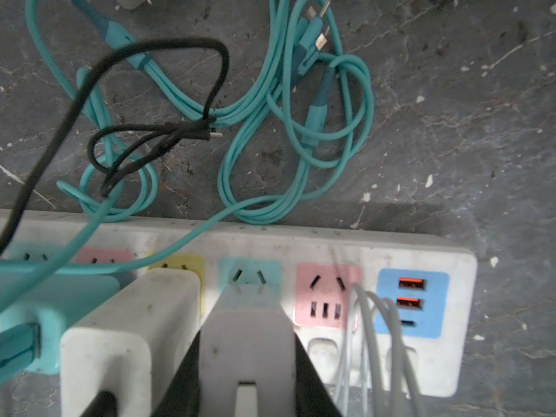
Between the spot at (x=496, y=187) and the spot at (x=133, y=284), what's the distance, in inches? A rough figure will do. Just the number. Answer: 8
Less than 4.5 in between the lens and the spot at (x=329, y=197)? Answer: No.
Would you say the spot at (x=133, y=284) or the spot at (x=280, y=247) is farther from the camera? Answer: spot at (x=280, y=247)
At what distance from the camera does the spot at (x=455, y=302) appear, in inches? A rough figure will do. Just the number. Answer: 5
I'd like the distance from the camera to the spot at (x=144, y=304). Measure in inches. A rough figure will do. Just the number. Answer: 3
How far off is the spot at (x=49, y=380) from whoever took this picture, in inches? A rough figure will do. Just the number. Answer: 6
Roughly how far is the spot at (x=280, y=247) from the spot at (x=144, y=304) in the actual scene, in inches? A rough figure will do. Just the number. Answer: 3
